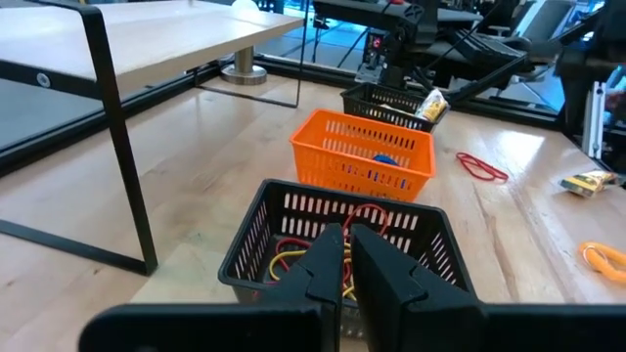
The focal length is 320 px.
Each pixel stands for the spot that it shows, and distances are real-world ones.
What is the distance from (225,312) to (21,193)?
0.384 metres

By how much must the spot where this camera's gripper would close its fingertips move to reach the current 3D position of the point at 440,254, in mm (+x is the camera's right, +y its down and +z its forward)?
(87, 40, 135)

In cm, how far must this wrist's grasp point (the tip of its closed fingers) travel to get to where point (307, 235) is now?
18.3

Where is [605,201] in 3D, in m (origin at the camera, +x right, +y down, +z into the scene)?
(0.397, 0.031, 0.428)

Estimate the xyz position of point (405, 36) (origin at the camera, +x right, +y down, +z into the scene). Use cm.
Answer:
(18.1, -28.7, 63.5)

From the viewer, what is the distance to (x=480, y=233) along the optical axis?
33.9cm

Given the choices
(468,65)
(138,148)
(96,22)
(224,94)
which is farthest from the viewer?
(468,65)

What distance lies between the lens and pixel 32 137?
352mm

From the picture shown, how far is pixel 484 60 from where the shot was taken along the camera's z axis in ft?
2.670

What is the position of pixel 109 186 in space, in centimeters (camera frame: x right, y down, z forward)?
(-21.6, 0.7, 32.8)

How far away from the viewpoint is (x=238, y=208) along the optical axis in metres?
0.324

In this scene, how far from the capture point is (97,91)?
0.167 meters

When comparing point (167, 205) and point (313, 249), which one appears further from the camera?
point (167, 205)

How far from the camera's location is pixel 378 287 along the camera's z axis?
0.074 meters

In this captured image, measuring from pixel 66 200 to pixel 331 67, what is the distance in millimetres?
634

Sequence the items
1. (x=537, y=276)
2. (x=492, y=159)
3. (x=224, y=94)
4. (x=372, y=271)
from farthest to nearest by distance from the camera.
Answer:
1. (x=224, y=94)
2. (x=492, y=159)
3. (x=537, y=276)
4. (x=372, y=271)

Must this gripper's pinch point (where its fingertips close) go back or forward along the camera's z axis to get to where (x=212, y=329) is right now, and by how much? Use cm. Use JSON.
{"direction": "back", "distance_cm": 7.4}

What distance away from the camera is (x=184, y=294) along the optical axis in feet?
0.768

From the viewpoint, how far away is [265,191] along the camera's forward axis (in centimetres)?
26.6

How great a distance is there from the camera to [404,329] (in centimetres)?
6.0

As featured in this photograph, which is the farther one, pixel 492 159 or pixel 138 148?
pixel 492 159

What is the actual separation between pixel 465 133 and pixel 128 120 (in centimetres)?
56.1

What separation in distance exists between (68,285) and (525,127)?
77.2 centimetres

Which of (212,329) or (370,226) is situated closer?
(212,329)

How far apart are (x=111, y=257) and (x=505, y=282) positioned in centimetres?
33.8

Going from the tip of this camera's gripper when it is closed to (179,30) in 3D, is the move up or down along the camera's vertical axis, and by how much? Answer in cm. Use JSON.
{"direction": "up", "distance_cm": 16.0}

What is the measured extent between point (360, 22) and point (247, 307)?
3.881ft
